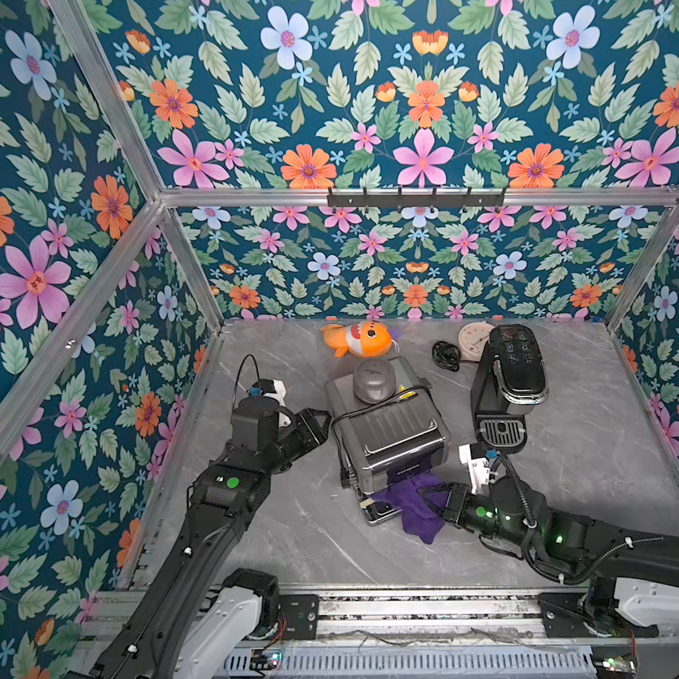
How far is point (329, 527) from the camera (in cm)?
86.3
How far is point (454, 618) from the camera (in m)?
0.762
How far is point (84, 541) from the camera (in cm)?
75.7
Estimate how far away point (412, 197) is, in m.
0.938
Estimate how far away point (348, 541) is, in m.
0.841
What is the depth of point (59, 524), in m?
0.697
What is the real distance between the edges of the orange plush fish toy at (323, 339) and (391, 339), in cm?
19.7
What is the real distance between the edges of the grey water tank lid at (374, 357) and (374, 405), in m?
0.083
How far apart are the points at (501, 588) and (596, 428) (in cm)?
44.9
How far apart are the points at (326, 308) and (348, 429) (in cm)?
61.2
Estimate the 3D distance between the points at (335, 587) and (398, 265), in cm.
77.5
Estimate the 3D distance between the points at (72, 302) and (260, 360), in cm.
47.9
